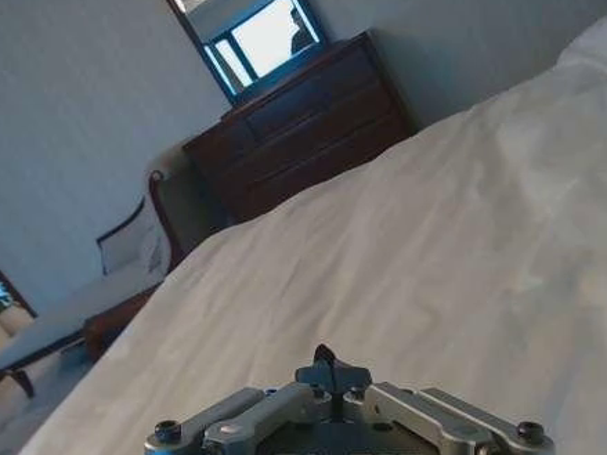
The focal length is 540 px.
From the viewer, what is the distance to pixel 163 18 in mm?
3265

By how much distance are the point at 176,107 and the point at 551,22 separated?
2216 mm

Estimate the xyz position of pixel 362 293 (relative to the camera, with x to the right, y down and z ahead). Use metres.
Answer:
(0.076, 0.086, 0.690)

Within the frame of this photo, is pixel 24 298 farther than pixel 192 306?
Yes

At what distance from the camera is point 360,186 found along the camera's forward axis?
1181 mm

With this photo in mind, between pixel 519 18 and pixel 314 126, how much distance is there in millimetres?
1258

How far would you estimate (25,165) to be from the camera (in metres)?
3.793

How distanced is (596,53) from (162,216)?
2.312 m

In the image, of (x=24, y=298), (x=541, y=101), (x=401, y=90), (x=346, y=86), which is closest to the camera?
(x=541, y=101)

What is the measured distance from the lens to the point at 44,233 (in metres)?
3.973

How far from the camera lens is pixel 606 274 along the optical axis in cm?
45.7

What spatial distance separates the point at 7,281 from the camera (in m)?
4.181

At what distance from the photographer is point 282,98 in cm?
284.0

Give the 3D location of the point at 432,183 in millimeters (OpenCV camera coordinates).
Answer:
(215, -73, 912)

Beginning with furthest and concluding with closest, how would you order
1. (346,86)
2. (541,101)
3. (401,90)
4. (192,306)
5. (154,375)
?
(401,90) > (346,86) > (192,306) > (541,101) > (154,375)

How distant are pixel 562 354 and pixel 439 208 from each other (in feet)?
1.357

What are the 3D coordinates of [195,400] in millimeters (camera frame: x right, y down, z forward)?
(-135, 217, 669)

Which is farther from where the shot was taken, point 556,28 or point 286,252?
point 556,28

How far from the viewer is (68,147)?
12.091 feet

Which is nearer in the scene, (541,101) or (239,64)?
(541,101)

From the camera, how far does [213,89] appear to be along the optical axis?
3.373 m

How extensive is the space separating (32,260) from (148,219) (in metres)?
1.550

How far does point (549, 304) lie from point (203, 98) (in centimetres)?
317.5
